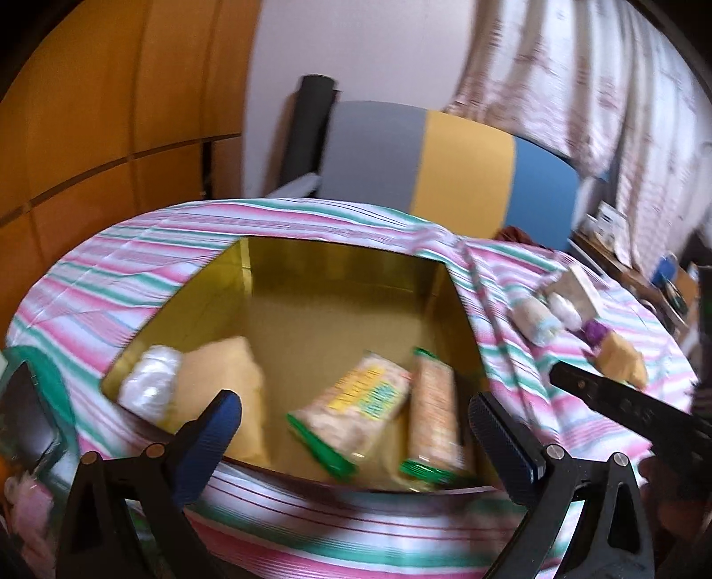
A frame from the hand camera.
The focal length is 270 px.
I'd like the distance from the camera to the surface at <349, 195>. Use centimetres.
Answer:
99.3 centimetres
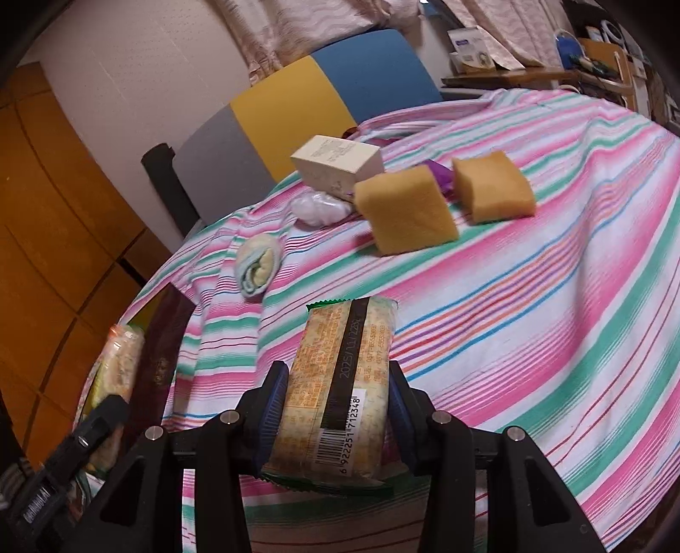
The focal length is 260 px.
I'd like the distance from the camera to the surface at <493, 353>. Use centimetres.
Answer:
11.1 centimetres
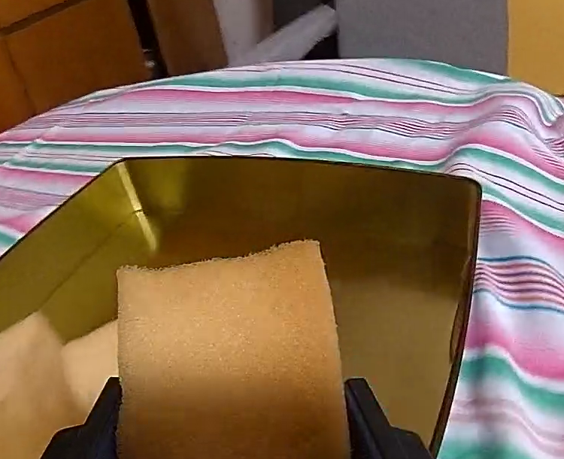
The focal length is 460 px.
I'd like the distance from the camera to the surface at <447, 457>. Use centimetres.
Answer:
16.9 centimetres
